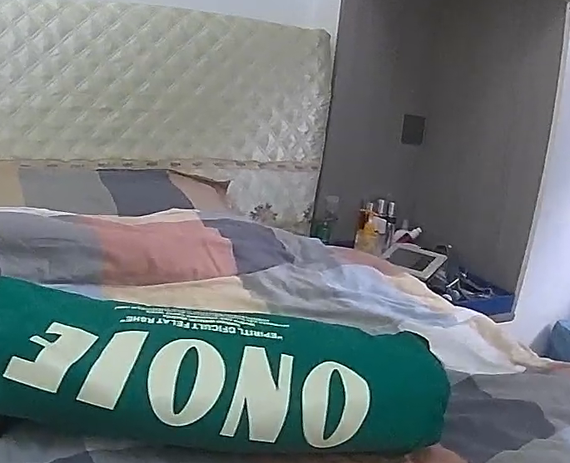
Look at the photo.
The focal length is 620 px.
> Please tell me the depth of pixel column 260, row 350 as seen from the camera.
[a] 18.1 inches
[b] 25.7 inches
[b]
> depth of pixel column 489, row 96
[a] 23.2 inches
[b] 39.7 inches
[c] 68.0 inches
[c]
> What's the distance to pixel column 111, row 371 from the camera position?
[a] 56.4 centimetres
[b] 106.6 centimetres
[a]
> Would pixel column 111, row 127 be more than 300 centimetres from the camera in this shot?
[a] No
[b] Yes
[a]
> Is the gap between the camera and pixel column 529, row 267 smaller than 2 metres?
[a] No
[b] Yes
[b]
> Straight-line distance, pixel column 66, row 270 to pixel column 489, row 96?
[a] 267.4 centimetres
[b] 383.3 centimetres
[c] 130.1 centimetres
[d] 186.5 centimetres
[c]
